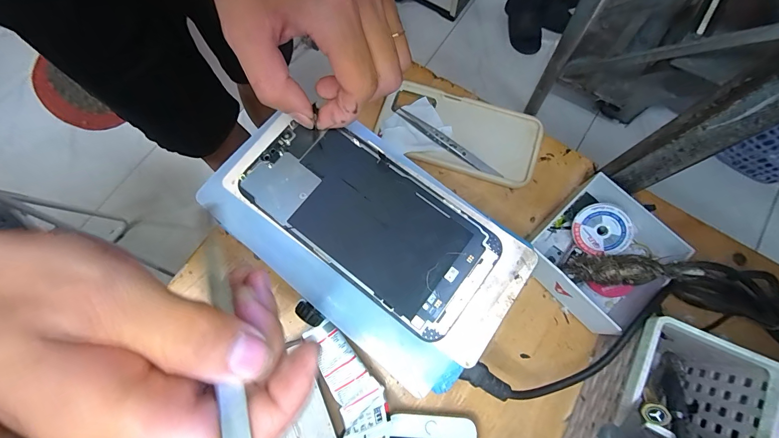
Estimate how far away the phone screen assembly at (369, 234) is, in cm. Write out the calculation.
Edges: (252, 164), (453, 323)
True span ~ 15.8 cm
Span in pixels = sqrt((453 - 252)**2 + (323 - 164)**2) = 256 px
Focal length ~ 340 px
Distance from the camera = focal length * true span / span in pixels = 340 * 15.8 / 256 = 21.0 cm
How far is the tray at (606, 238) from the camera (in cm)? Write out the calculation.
Edges: (555, 212), (651, 299)
True span ~ 11.6 cm
Span in pixels = sqrt((651 - 555)**2 + (299 - 212)**2) = 130 px
Distance from the camera = focal length * true span / span in pixels = 340 * 11.6 / 130 = 30.3 cm
